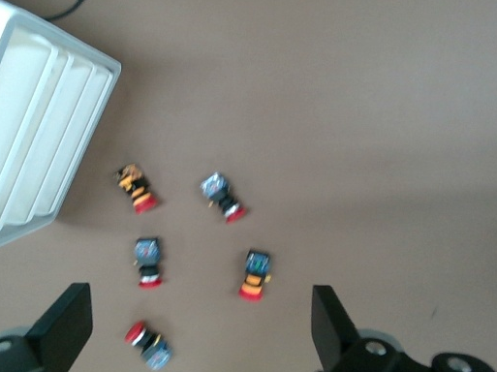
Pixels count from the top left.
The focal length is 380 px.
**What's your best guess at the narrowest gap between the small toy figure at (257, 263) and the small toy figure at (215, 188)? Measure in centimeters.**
5.3

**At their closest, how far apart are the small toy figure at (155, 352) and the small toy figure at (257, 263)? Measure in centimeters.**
15.9

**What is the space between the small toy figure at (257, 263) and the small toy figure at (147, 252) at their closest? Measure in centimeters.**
13.2

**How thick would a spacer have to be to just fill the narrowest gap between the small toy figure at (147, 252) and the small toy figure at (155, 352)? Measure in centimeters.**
6.9

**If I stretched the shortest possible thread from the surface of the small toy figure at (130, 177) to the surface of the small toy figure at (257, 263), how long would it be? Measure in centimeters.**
16.7

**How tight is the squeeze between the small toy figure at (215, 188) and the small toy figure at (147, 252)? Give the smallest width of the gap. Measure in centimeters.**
10.4

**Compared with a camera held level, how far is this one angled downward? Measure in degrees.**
82

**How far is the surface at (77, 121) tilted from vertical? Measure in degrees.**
4

